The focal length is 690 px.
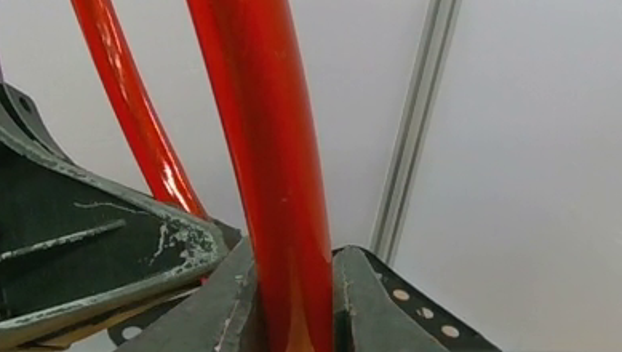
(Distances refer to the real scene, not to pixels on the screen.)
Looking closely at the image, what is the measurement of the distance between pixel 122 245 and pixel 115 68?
0.187 ft

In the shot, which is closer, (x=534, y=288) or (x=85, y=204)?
(x=85, y=204)

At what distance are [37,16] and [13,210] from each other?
47.0 cm

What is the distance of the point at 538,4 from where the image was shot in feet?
2.708

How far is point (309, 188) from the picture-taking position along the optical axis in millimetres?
105

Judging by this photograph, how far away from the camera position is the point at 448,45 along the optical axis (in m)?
0.942

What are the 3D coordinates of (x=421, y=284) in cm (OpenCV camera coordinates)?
(16.6, 16.1, 102.3)

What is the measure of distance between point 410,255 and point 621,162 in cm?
36.5

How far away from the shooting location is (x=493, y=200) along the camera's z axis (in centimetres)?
90.6

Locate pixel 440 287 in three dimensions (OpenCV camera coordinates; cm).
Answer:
(18.9, 16.1, 99.2)

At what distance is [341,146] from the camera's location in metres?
0.938

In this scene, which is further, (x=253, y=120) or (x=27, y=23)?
(x=27, y=23)

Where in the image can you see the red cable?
(243, 31)

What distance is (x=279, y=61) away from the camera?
0.095m

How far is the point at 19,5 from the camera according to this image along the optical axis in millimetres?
628

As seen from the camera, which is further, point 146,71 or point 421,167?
point 421,167

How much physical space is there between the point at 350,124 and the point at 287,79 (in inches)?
33.04

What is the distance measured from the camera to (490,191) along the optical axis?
90.8 centimetres
